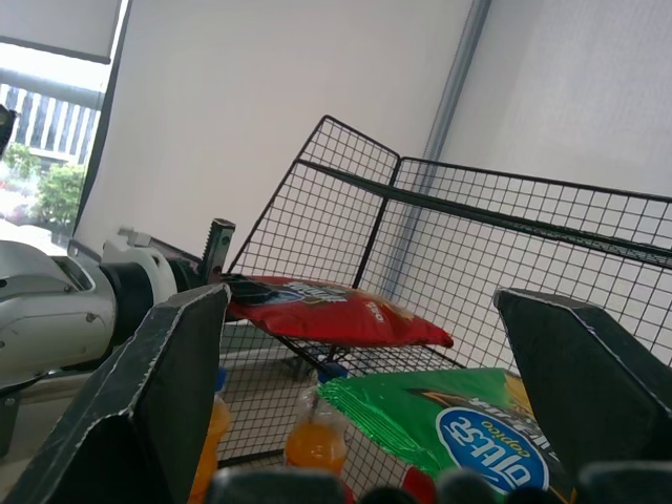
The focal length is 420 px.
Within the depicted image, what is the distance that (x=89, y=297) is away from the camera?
8.81 inches

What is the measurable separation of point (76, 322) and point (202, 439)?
0.572ft

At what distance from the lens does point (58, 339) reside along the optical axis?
211mm

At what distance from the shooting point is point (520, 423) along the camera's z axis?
0.736 feet

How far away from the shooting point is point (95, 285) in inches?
9.07

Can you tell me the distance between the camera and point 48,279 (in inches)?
8.42

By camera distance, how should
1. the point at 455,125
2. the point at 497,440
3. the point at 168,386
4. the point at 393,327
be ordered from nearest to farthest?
the point at 168,386
the point at 497,440
the point at 393,327
the point at 455,125

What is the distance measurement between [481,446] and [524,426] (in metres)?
0.046

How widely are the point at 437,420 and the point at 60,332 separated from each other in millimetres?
195

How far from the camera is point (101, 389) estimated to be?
6.0cm

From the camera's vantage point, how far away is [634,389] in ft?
0.204

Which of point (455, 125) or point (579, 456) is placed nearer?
point (579, 456)

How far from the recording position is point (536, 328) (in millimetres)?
87

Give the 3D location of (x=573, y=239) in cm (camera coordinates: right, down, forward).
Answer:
(14.6, -0.8, 25.0)

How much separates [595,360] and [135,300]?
23.4 centimetres

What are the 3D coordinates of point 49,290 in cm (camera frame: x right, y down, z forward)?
(-14.7, 1.9, 21.3)

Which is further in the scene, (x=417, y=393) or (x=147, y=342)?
(x=417, y=393)

